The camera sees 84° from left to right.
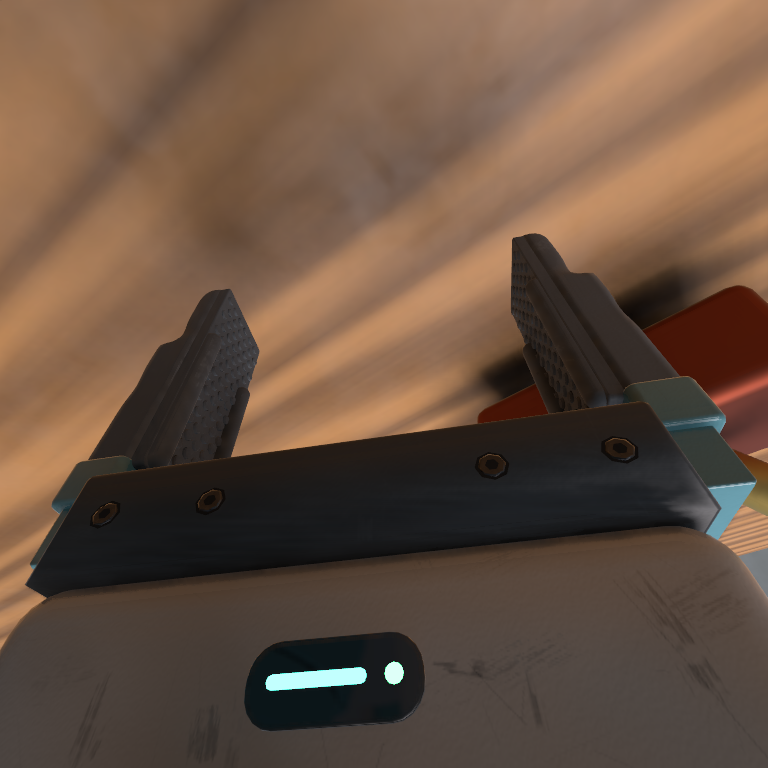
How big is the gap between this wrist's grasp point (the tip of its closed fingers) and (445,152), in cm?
6.0

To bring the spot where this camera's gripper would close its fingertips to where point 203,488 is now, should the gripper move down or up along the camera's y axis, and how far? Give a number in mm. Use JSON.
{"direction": "down", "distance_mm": 47}

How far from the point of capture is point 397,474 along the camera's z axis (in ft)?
0.209

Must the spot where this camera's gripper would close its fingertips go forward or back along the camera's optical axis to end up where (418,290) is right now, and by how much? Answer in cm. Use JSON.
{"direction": "forward", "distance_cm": 5.2}

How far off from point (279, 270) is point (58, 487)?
0.235 metres

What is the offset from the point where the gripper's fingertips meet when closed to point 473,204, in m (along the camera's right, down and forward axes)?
(0.039, -0.043, 0.022)

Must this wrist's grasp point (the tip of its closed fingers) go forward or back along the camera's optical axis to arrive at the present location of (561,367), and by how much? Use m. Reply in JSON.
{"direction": "back", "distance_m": 0.044}

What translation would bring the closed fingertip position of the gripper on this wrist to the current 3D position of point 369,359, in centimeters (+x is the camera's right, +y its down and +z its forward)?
(-0.5, 1.6, 8.4)

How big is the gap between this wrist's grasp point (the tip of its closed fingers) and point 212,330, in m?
0.055

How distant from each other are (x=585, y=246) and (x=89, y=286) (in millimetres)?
216

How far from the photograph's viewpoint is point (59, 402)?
8.83 inches

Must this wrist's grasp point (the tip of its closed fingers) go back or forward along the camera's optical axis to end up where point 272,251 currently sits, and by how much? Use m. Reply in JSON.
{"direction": "forward", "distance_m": 0.024}

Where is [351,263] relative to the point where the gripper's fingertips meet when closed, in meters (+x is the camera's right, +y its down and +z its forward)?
(-0.011, -0.022, 0.035)

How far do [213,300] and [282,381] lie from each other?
4.01 inches

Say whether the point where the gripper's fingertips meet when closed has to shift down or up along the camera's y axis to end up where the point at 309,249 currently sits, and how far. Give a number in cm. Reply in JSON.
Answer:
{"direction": "up", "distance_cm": 2.6}

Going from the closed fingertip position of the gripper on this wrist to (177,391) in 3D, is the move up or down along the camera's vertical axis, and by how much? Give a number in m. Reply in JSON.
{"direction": "down", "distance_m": 0.032}

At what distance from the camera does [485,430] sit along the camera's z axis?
0.219ft

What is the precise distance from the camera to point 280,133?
142 mm

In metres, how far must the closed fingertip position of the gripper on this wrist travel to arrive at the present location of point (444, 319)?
0.078

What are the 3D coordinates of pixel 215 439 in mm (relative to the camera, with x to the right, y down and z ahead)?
(-48, 16, 121)
